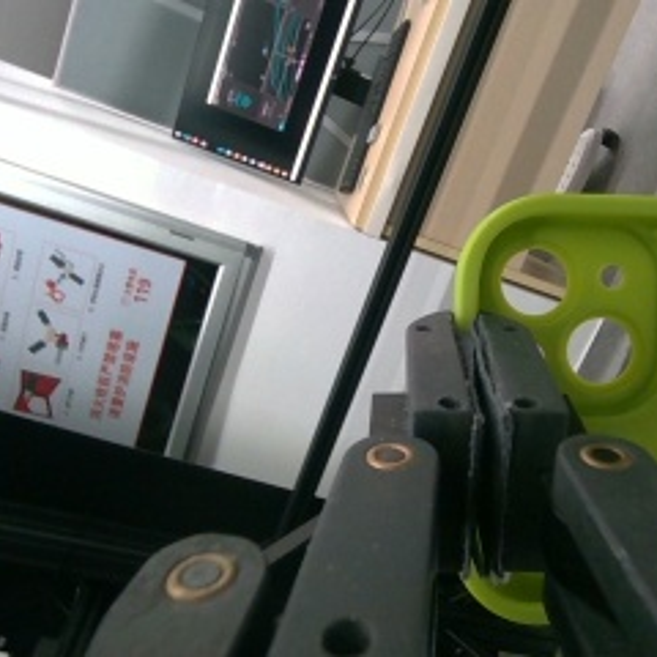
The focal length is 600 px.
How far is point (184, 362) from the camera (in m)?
1.332
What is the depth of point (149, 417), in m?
1.359
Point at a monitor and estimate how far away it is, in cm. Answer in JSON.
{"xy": [272, 42], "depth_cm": 156.2}
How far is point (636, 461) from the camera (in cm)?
6.7
